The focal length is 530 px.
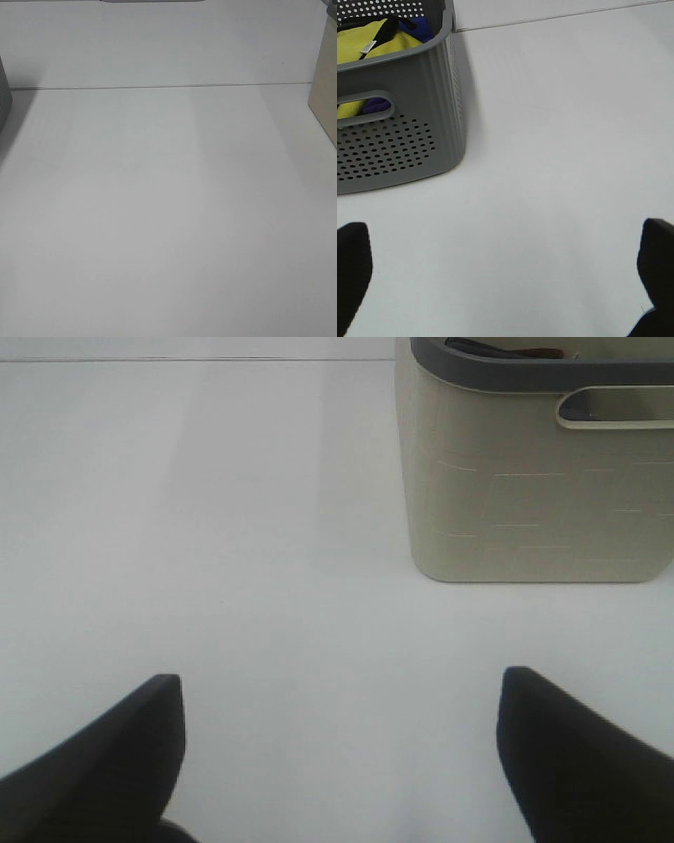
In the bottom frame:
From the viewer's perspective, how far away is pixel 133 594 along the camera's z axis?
17.73 inches

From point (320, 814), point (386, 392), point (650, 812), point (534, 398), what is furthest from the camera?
point (386, 392)

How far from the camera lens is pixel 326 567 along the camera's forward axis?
0.468 meters

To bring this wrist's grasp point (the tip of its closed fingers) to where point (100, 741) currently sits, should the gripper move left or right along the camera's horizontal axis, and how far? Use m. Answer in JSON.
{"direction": "left", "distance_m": 0.039}

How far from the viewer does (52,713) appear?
1.255 ft

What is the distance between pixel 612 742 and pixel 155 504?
49.8 cm

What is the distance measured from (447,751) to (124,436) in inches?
18.79

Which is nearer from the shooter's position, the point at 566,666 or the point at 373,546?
the point at 566,666

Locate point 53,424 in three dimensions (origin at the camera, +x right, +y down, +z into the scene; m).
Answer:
(-0.325, -0.169, 0.610)

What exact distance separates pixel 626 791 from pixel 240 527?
0.454 metres

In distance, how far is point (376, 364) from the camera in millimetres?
688

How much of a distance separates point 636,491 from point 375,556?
0.208 metres

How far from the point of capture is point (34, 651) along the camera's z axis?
0.416 meters

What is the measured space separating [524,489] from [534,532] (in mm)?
50

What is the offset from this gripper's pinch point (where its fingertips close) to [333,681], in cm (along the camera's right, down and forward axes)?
(-0.3, 5.1, 27.6)

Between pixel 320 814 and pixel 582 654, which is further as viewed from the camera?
pixel 582 654

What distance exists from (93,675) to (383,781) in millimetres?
230

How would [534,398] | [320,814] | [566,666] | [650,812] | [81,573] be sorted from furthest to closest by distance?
[81,573], [566,666], [320,814], [534,398], [650,812]

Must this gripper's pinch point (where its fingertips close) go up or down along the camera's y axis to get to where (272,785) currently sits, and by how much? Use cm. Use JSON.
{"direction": "down", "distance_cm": 10.9}

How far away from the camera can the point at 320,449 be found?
0.576 meters

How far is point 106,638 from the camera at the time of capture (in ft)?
1.388

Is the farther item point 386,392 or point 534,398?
point 386,392

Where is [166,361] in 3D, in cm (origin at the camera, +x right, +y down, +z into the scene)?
(-22.4, -27.5, 69.6)

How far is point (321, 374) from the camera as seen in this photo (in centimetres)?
67.5

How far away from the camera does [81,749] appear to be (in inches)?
3.33

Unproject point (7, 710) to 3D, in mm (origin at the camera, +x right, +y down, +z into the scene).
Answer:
(-238, 100, 385)

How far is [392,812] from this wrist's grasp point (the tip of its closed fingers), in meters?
0.251
